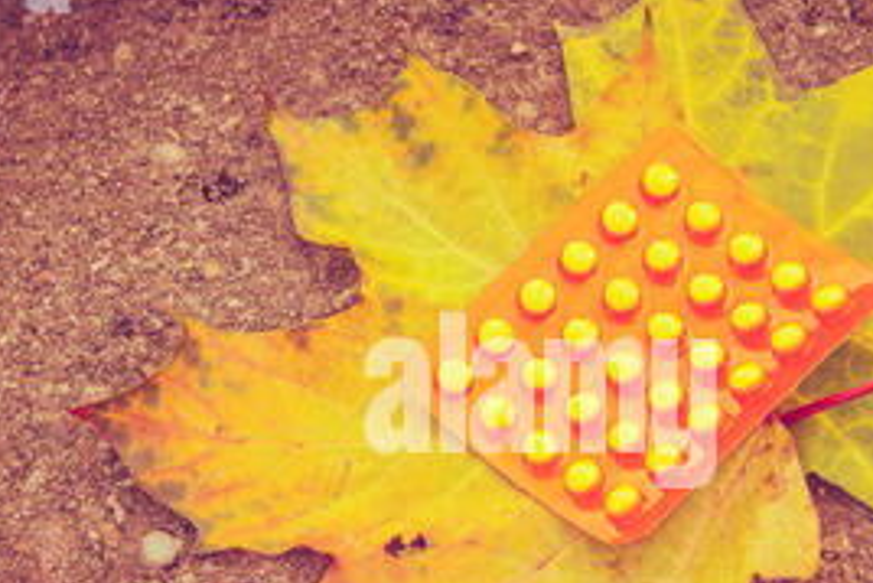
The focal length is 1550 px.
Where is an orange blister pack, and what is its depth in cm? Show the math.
Pixel: (646, 337)
Edges: (480, 454), (799, 226)
Size in pixels = √((799 − 480)² + (454 − 226)²) = 392 px
Physical size ≈ 7.5 cm
Distance from the camera = focal length × physical size / size in pixels = 1550 × 7.5 / 392 = 29.7 cm
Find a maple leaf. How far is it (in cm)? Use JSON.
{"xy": [454, 522], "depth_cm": 28.8}
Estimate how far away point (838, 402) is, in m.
0.295
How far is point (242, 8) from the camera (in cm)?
34.5
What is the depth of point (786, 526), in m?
0.288
